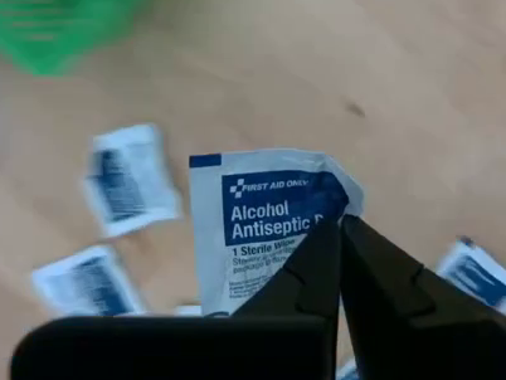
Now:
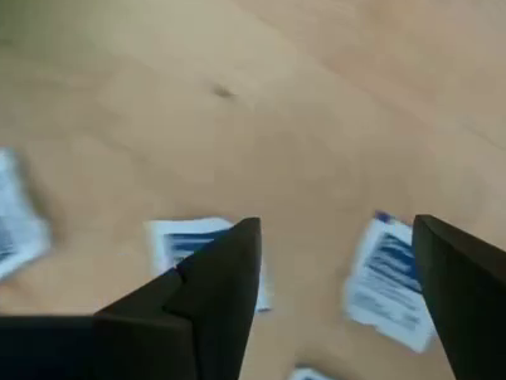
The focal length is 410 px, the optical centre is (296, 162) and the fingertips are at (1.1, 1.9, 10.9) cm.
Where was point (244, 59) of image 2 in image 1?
[381, 84]
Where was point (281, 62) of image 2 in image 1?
[413, 93]
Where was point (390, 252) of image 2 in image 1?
[466, 271]
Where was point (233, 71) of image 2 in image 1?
[368, 94]
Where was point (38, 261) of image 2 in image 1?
[163, 223]
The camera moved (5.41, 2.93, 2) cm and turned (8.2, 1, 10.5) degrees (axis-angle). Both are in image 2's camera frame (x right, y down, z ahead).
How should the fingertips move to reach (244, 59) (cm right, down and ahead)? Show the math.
In image 1: (381, 84)
Lens distortion: small
Corrected for the turn = (381, 84) rotated by (-8.2, -1, -10.5) degrees = (362, 130)
Shift in x = 362 − 244 = 118 px
Pixels from centre = 362 − 296 = 66 px
Depth = (focal length × move right − pixels from centre × move ahead) / shift = (410 × 5.41 − 66 × 2) / 118 = (2218.1 − 132) / 118 = 2086.1 / 118 = 17.7 cm
Right of the camera = (x − centre x) × depth / focal length = (244 − 296) × 17.7 / 410 = -2.2 cm
Down from the camera = (y − centre y) × depth / focal length = (59 − 162) × 17.7 / 410 = -4.4 cm
From the fingertips = (right, down, depth) − fingertips = (-2.2, -4.4, 17.7) − (1.1, 1.9, 10.9) = (-3.3, -6.3, 6.8) cm
Is that point where the fingertips would close? no
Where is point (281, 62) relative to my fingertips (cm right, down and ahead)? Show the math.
In image 1: (413, 93)
Lens distortion: small
Corrected for the turn = (413, 93) rotated by (-8.2, -1, -10.5) degrees = (395, 133)
Shift in x = 395 − 281 = 114 px
Pixels from centre = 395 − 296 = 99 px
Depth = (focal length × move right − pixels from centre × move ahead) / shift = (410 × 5.41 − 99 × 2) / 114 = (2218.1 − 198) / 114 = 2020.1 / 114 = 17.7 cm
Right of the camera = (x − centre x) × depth / focal length = (281 − 296) × 17.7 / 410 = -0.6 cm
Down from the camera = (y − centre y) × depth / focal length = (62 − 162) × 17.7 / 410 = -4.3 cm
From the fingertips = (right, down, depth) − fingertips = (-0.6, -4.3, 17.7) − (1.1, 1.9, 10.9) = (-1.7, -6.2, 6.8) cm
Is that point where the fingertips would close? no
